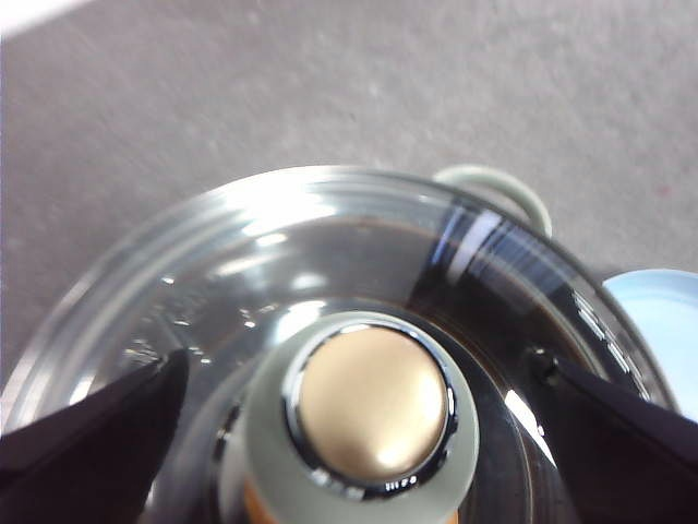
depth of the spot at (253,500):
14.2 cm
the spot at (509,30) depth estimate:
51.4 cm
the spot at (425,91) z-depth:
46.1 cm
distance from camera to the spot at (312,231):
23.6 cm
